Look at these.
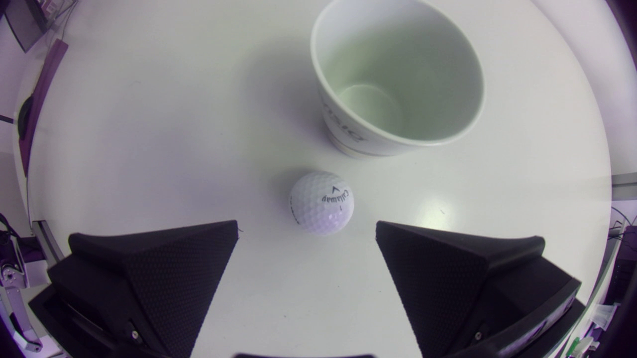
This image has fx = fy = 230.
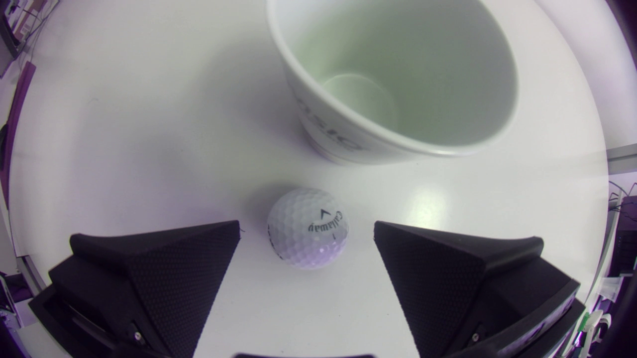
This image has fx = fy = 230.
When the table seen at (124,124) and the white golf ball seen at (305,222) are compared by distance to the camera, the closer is the white golf ball.
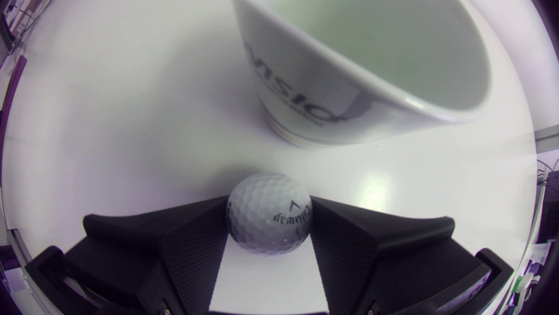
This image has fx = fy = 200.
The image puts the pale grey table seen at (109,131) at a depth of 0.121 m.
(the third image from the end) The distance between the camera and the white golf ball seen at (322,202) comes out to 0.131 m.
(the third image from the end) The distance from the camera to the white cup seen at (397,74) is 0.142 m.
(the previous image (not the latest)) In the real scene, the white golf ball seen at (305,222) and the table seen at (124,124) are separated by 0.172 m, point to point.
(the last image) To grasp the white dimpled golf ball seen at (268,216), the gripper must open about 0.049 m.
